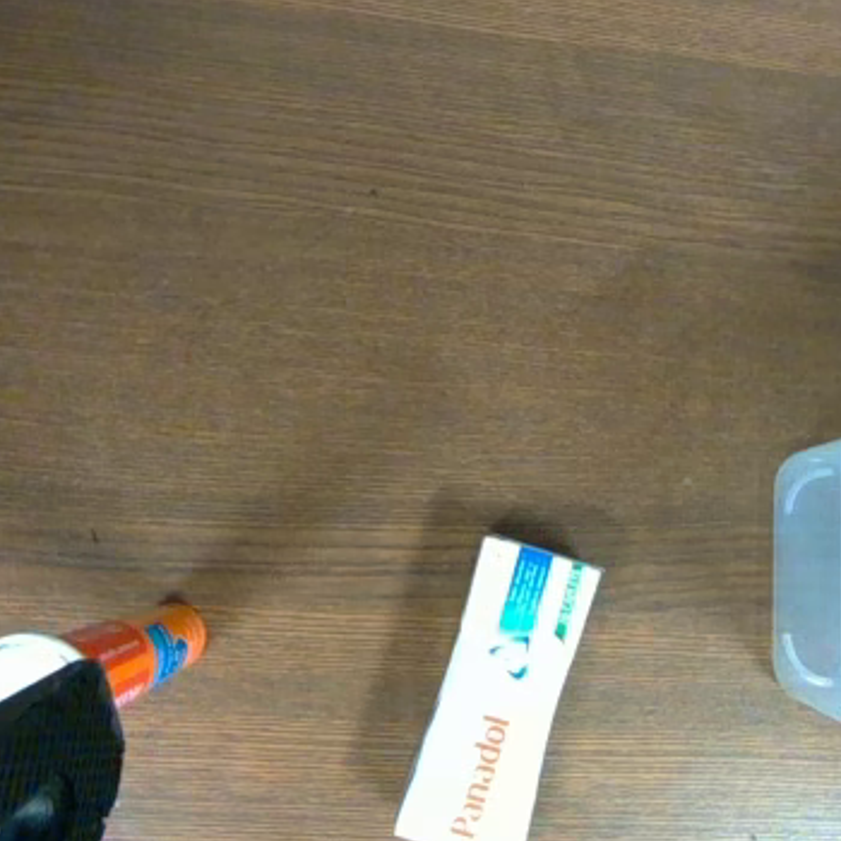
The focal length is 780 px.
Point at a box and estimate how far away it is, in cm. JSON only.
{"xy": [464, 815], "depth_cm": 29.9}
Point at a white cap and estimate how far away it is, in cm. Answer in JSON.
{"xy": [15, 659], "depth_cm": 19.1}
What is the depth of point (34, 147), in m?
0.35
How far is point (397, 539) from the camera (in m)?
0.34
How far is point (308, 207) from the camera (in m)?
0.36
